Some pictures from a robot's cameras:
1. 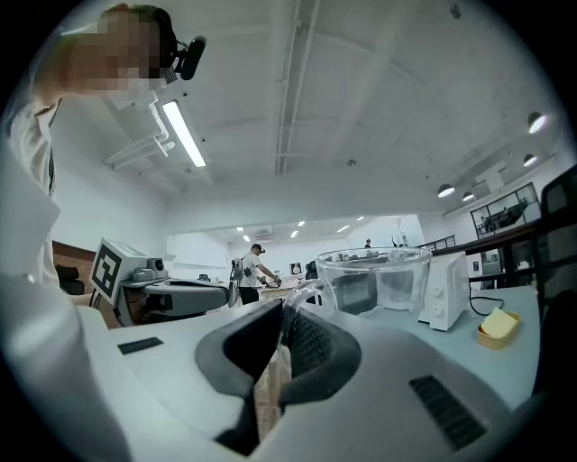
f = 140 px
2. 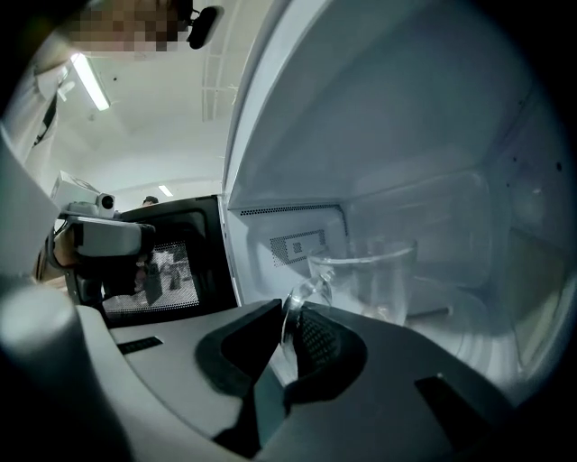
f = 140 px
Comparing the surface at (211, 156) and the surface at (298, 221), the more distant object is the surface at (211, 156).
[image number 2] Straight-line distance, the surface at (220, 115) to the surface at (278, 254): 3.29 metres.
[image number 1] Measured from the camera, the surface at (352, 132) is 2.37 metres away.
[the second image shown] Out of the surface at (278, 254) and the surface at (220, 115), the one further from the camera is the surface at (220, 115).
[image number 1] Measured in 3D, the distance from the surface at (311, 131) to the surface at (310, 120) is 0.26 metres.
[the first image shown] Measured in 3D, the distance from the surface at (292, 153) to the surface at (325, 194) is 1.31 metres.
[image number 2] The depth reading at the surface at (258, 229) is 0.21 metres.
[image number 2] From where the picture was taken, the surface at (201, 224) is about 0.18 metres away.
